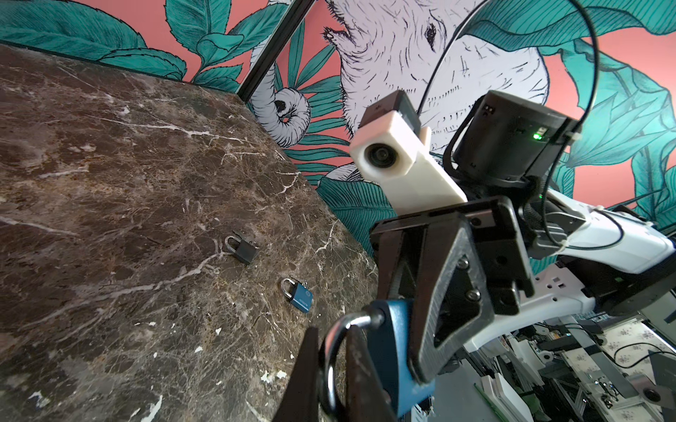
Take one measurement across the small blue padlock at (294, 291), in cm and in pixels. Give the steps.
True span ≈ 6.6 cm
Edges: (282, 279), (310, 307)
Apparent span = √((310 − 282)² + (307 − 279)²) = 40 px
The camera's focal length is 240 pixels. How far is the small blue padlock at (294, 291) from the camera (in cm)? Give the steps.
Distance = focal length × true span ÷ apparent span = 240 × 6.6 ÷ 40 = 39.6 cm
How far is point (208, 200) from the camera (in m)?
0.400
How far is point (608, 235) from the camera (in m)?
0.263
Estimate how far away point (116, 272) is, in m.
0.252
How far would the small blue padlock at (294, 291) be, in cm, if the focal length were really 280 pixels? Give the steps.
Distance = focal length × true span ÷ apparent span = 280 × 6.6 ÷ 40 = 46.2 cm
